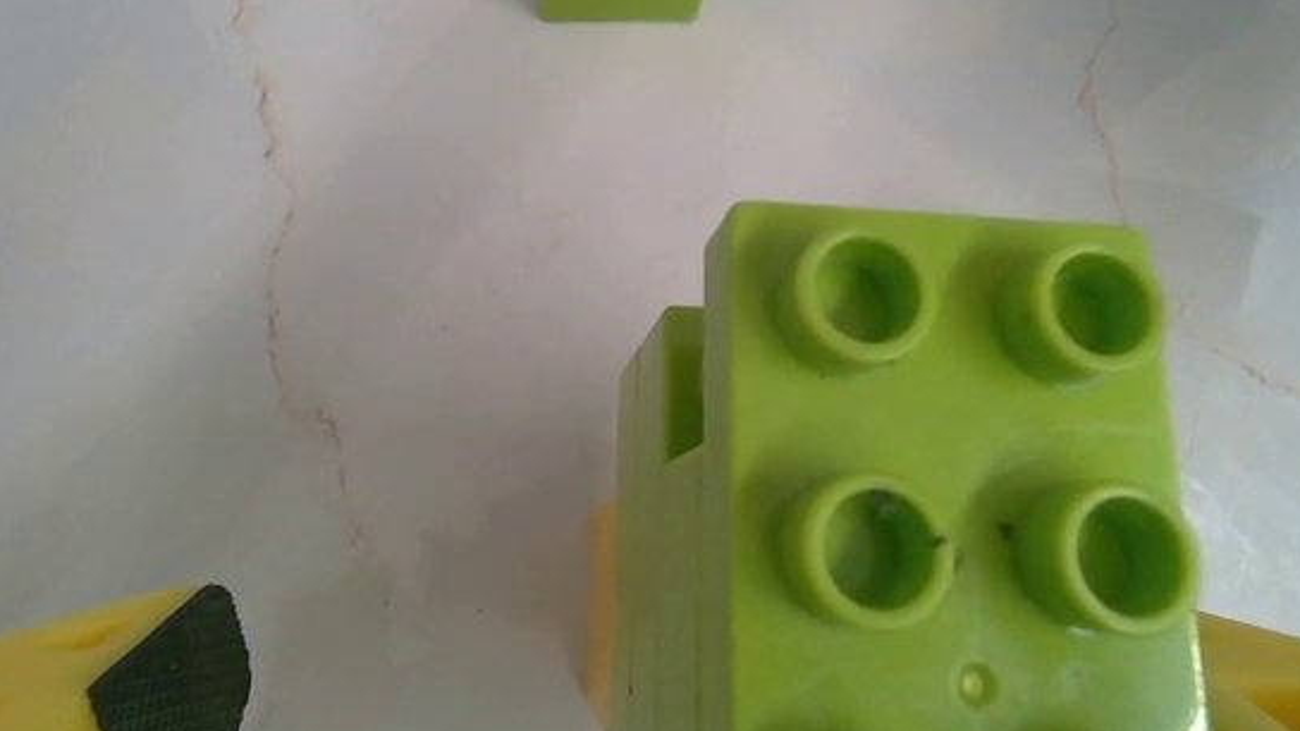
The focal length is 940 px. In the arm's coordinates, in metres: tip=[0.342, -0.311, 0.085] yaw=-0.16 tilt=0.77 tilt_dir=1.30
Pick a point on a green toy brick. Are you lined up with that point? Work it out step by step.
Green toy brick: at (918, 548)
Going straight down, the gripper lands at: (623, 632)
Gap right in the image ≈ 0.014 m
Gap up in the image ≈ 0.005 m
Image right, in the arm's axes = (cos(yaw), sin(yaw)) = (cos(-0.16), sin(-0.16)) = (0.987, -0.159)
Image up, in the arm's axes = (-sin(yaw), cos(yaw)) = (0.159, 0.987)
Move = gap right × image right + gap up × image up = 0.014 × (0.987, -0.159) + 0.005 × (0.159, 0.987) = (0.015, 0.003) m
Target = tip + move = (0.342, -0.311) + (0.015, 0.003) = (0.357, -0.308) m
Length of the move = √(0.015² + 0.003²) = 0.015 m
Lined up (within 0.02 m)? 0.015 < 0.02, so yes
